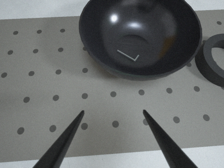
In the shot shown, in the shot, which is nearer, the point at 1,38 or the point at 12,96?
the point at 12,96

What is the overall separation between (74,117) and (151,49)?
19.6cm

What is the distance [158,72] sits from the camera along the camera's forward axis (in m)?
0.201

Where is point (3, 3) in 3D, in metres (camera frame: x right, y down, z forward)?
(-0.271, -0.200, 0.297)

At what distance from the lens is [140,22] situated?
0.835ft

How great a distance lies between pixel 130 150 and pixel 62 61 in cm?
20.1

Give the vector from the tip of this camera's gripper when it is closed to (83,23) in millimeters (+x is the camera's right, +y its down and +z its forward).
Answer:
(-47, -125, 78)

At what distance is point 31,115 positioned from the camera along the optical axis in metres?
0.200

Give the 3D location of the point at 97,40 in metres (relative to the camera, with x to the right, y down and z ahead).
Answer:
(-0.028, -0.083, 0.227)

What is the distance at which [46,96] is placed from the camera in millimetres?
212

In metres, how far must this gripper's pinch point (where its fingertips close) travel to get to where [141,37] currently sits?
0.197

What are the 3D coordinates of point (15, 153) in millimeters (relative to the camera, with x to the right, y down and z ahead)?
(-146, 106, 181)

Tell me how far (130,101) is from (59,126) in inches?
4.91

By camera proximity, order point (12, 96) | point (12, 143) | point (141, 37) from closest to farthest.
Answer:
point (12, 143)
point (12, 96)
point (141, 37)

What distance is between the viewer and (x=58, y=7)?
293 millimetres

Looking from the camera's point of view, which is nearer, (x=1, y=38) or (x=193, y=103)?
(x=193, y=103)

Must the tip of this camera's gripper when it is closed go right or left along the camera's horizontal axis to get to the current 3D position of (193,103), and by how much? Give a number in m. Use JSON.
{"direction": "right", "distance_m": 0.142}

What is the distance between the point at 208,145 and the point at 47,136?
0.253 m

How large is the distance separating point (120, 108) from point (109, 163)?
0.083 meters

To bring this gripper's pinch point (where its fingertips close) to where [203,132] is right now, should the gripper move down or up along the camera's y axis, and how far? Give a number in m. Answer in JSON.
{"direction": "down", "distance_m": 0.051}

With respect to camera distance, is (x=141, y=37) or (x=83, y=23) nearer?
(x=83, y=23)

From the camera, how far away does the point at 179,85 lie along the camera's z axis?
8.69 inches

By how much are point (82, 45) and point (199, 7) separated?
0.302 meters

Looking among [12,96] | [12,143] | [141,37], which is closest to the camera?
[12,143]

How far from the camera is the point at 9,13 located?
0.286 m

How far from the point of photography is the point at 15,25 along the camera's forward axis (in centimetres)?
27.0

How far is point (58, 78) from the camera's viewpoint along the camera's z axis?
8.84 inches
